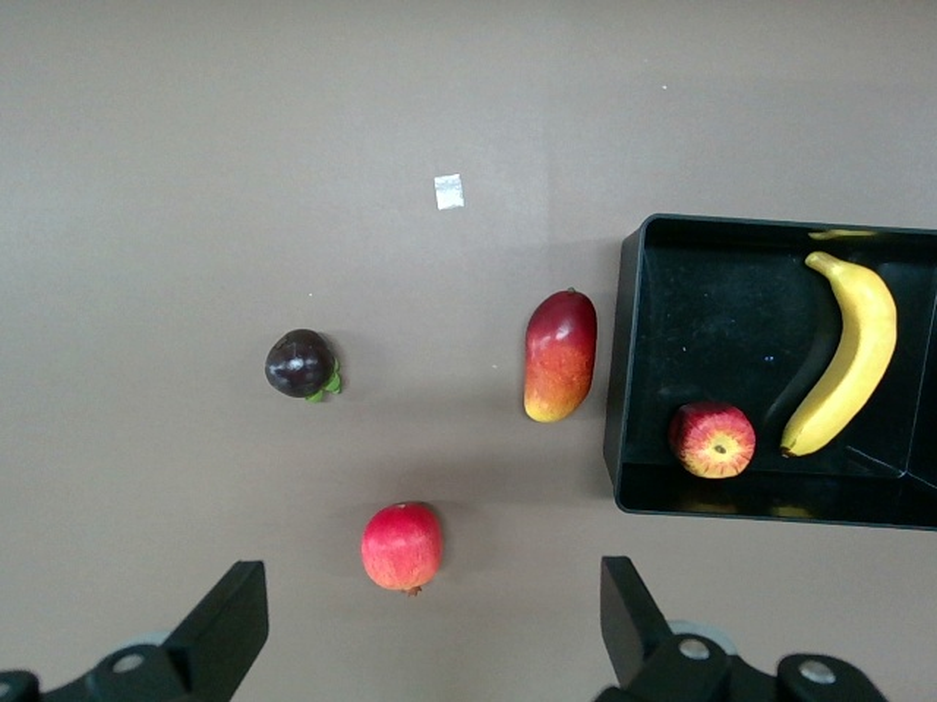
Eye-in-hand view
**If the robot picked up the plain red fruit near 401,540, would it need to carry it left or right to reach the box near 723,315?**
Right

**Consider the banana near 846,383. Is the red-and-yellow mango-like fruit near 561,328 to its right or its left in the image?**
Left

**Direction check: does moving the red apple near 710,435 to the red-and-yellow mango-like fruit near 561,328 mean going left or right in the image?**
Left

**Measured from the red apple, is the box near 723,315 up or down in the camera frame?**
Up

